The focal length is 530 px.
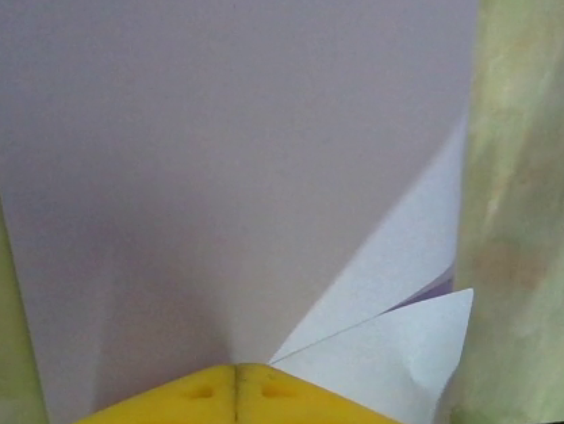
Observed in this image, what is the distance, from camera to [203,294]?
0.088 metres

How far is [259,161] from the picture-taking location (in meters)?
0.091

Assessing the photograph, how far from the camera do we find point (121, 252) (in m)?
0.075

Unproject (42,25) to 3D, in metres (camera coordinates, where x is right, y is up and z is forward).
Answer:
(-0.029, 0.023, 0.062)

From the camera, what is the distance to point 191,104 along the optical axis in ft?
0.260

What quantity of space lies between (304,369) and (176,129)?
5.9cm

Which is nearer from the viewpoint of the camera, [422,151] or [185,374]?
[185,374]

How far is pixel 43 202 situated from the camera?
0.066m

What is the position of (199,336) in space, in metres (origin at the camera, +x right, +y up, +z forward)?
(-0.014, -0.021, 0.089)

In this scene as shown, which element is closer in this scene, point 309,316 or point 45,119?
point 45,119

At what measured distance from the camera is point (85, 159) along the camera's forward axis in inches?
2.72

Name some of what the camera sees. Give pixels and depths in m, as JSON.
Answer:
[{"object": "paper", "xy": [217, 111], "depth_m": 0.083}]

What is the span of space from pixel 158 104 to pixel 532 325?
0.171 m

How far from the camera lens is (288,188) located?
0.098 metres

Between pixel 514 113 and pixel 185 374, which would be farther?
pixel 514 113

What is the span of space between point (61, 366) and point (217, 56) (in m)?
0.051

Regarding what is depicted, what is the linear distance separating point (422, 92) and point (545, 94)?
7.0cm

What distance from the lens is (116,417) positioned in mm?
71
